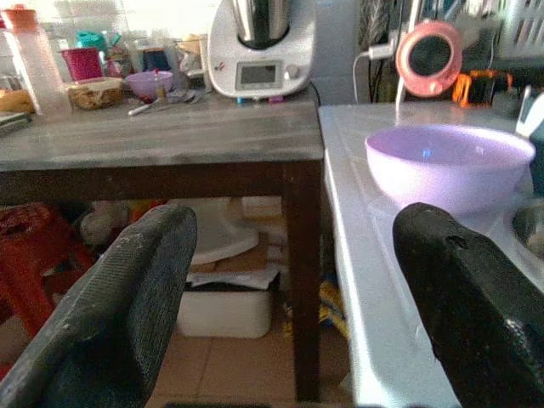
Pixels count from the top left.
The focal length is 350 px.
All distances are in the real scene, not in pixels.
Operator: Pixel <473, 20> and pixel <349, 154>: distance?
Robot: About 51.4 centimeters
Operator: Need to know the nearer one: pixel <303, 346> or pixel <218, 146>.
Robot: Pixel <218, 146>
Operator: depth of pixel <349, 154>
Robot: About 49.2 centimeters
Operator: Taking depth into account, what's the distance between pixel <139, 257> and pixel <388, 172>?
Robot: About 25.4 centimeters
Operator: Does pixel <473, 20> sit beyond the 170 centimeters mark from the camera?
Robot: No
Operator: Is pixel <302, 239> at less than 30 centimeters from the camera?
Robot: No
Operator: How far would I have to move to get from pixel <218, 146> to pixel <303, 346> in a straight line?
Robot: About 50.3 centimeters
